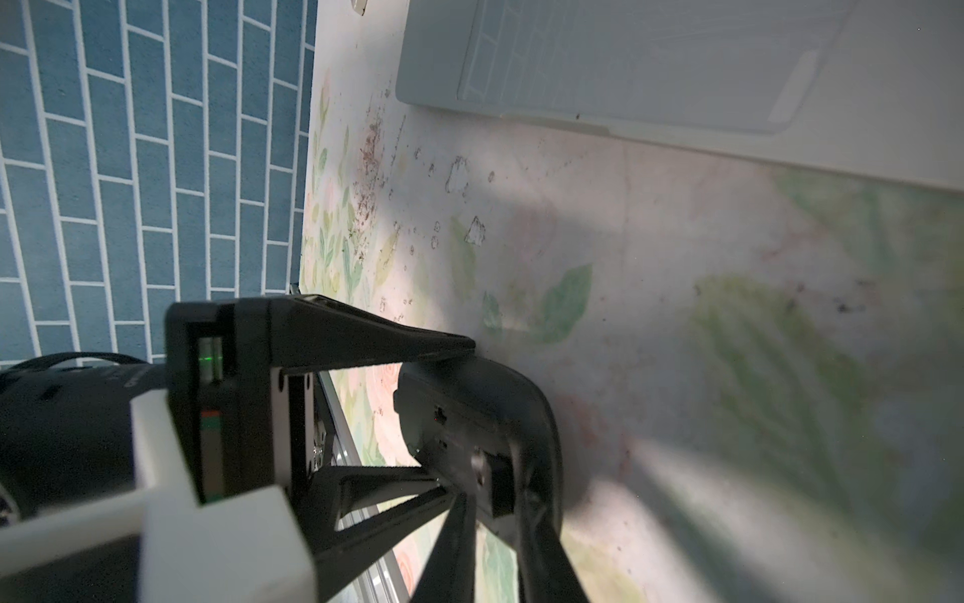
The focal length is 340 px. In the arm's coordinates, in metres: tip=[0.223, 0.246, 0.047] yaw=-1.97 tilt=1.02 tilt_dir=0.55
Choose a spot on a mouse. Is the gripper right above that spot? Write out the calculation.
Mouse: pixel (501, 411)
Where the gripper would land: (546, 483)
Gap right in the picture ≈ -0.016 m
Gap up in the picture ≈ 0.019 m
Picture right, in the arm's axes = (cos(yaw), sin(yaw)) = (cos(-1.97), sin(-1.97)) = (-0.389, -0.921)
Picture up, in the arm's axes = (-sin(yaw), cos(yaw)) = (0.921, -0.389)
Move = gap right × picture right + gap up × picture up = -0.016 × (-0.389, -0.921) + 0.019 × (0.921, -0.389) = (0.024, 0.007) m
Target = tip + move = (0.223, 0.246) + (0.024, 0.007) = (0.247, 0.253) m
Distance to move = √(0.024² + 0.007²) = 0.025 m
Lined up (within 0.02 m)? 0.025 ≥ 0.02, so no
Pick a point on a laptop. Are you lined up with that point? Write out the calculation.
Laptop: pixel (678, 78)
Where the gripper would land: (546, 483)
Gap right in the picture ≈ 0.040 m
Gap up in the picture ≈ 0.108 m
Picture right, in the arm's axes = (cos(yaw), sin(yaw)) = (cos(-1.97), sin(-1.97)) = (-0.389, -0.921)
Picture up, in the arm's axes = (-sin(yaw), cos(yaw)) = (0.921, -0.389)
Move = gap right × picture right + gap up × picture up = 0.040 × (-0.389, -0.921) + 0.108 × (0.921, -0.389) = (0.084, -0.079) m
Target = tip + move = (0.223, 0.246) + (0.084, -0.079) = (0.307, 0.167) m
Distance to move = √(0.084² + (-0.079)²) = 0.115 m
Lined up (within 0.02 m)? 0.115 ≥ 0.02, so no
